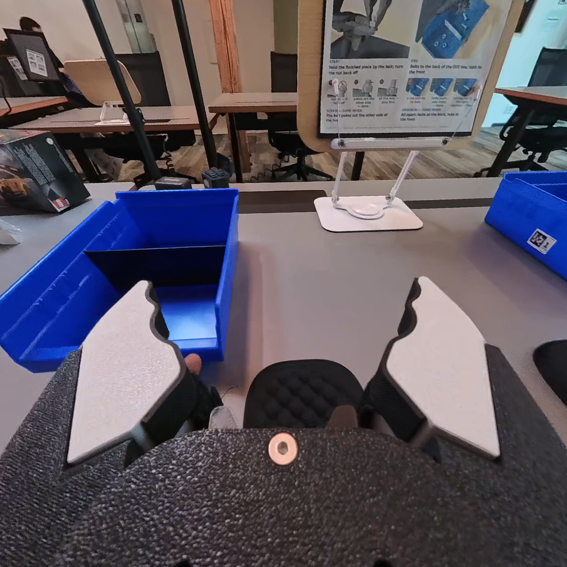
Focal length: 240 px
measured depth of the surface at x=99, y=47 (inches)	135
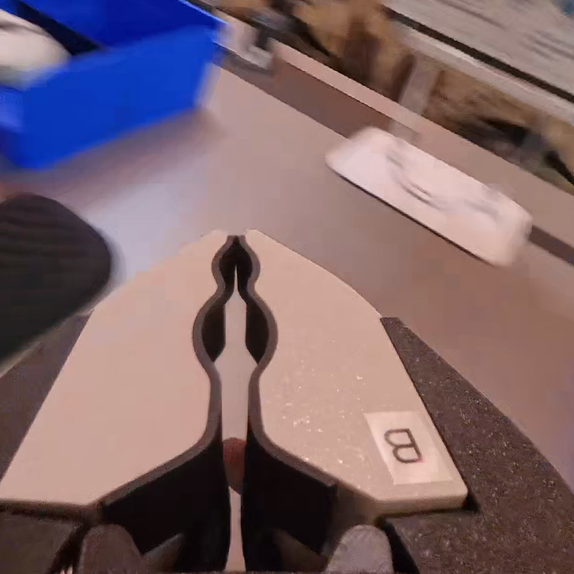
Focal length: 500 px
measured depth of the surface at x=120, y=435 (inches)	3
